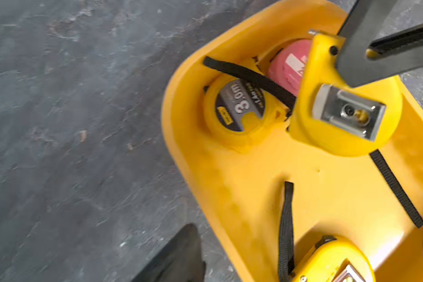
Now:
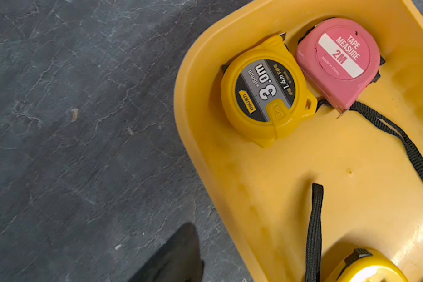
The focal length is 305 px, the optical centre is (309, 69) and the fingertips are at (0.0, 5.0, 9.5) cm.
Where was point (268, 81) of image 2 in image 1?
[242, 98]
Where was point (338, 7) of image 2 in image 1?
[303, 30]
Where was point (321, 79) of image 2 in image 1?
[288, 93]
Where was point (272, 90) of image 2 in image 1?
[246, 104]
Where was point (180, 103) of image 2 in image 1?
[167, 120]
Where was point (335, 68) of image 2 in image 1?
[300, 82]
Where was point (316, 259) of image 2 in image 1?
[287, 246]
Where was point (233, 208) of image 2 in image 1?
[216, 206]
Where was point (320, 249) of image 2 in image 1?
[292, 237]
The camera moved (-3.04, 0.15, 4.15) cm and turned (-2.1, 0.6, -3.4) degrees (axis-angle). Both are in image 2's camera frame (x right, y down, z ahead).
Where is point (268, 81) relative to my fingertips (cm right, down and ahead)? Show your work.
Match in image 1: (242, 98)
Lens distortion: small
Corrected for the turn = (242, 98) rotated by (2.1, -0.6, 3.4) degrees = (238, 83)
Parallax in x = 238 − 268 = -30 px
Pixels from centre = 238 − 309 = -71 px
Depth = (focal length × move right − pixels from centre × move ahead) / parallax = (305 × (-3.04) − (-71) × 4.15) / (-30) = (-927.2 − (-294.65)) / (-30) = -632.55 / (-30) = 21.1 cm
Right of the camera = (x − centre x) × depth / focal length = (268 − 309) × 21.1 / 305 = -2.8 cm
Down from the camera = (y − centre y) × depth / focal length = (81 − 69) × 21.1 / 305 = 0.8 cm
From the fingertips = (right, down, depth) − fingertips = (-2.8, 0.8, 21.1) − (0.0, 5.0, 9.5) = (-2.8, -4.2, 11.6) cm
Between the fingers? no
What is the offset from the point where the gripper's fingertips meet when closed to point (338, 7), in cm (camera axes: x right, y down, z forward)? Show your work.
Match in image 1: (303, 30)
Lens distortion: small
Corrected for the turn = (303, 30) rotated by (2.1, -0.6, 3.4) degrees = (302, 18)
Parallax in x = 302 − 338 = -36 px
Pixels from centre = 302 − 309 = -7 px
Depth = (focal length × move right − pixels from centre × move ahead) / parallax = (305 × (-3.04) − (-7) × 4.15) / (-36) = (-927.2 − (-29.05)) / (-36) = -898.15 / (-36) = 24.9 cm
Right of the camera ≈ 2.4 cm
Down from the camera ≈ -4.8 cm
From the fingertips = (right, down, depth) − fingertips = (2.4, -4.8, 24.9) − (0.0, 5.0, 9.5) = (2.4, -9.8, 15.4) cm
Between the fingers? no
